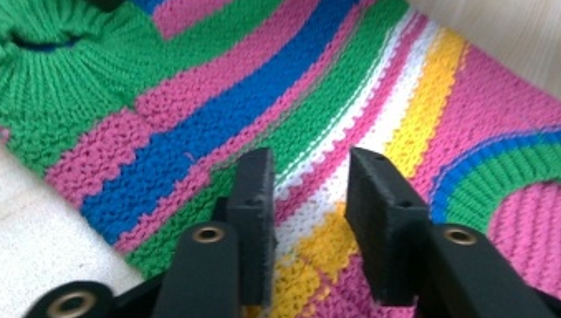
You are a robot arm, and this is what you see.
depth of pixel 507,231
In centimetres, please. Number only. 12.8
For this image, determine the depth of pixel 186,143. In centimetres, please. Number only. 11.0
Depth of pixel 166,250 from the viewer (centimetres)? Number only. 9.7
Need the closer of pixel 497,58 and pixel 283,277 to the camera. pixel 283,277
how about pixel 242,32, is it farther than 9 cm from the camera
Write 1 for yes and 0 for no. 1
